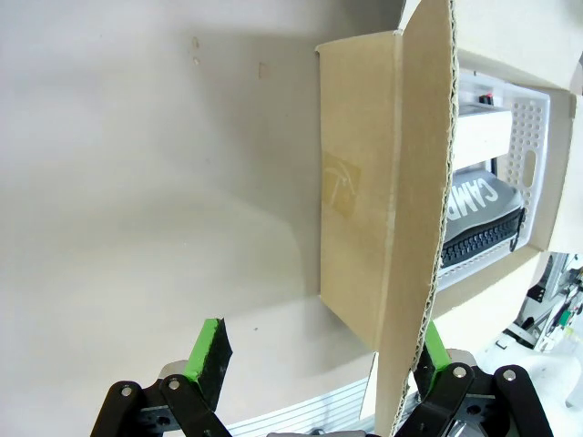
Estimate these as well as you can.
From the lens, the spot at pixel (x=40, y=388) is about 24.1 cm away.
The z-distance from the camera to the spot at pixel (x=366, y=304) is 26.0 cm.
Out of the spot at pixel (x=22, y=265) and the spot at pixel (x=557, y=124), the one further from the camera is the spot at pixel (x=557, y=124).
